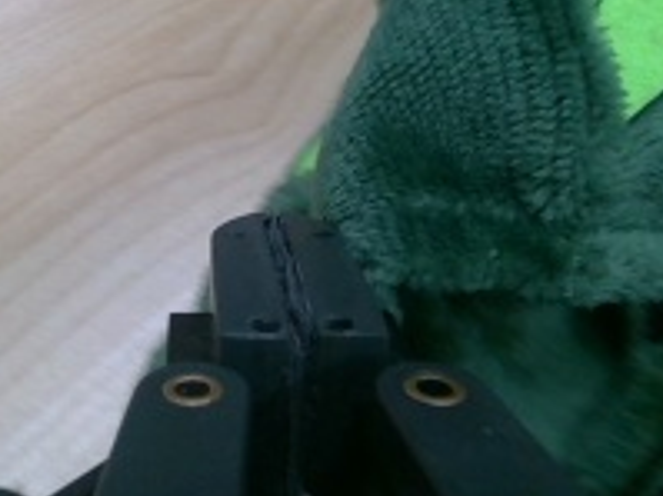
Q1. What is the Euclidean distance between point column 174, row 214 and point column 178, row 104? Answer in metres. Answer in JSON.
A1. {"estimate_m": 0.040}

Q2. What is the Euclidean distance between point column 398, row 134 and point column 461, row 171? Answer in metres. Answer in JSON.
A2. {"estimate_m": 0.010}

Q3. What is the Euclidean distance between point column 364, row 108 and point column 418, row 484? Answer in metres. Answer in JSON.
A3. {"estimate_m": 0.057}

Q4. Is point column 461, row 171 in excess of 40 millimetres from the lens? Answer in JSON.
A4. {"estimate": true}

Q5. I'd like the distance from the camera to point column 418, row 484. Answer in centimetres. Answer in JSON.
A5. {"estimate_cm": 6.4}

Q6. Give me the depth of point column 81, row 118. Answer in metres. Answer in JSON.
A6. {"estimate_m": 0.203}

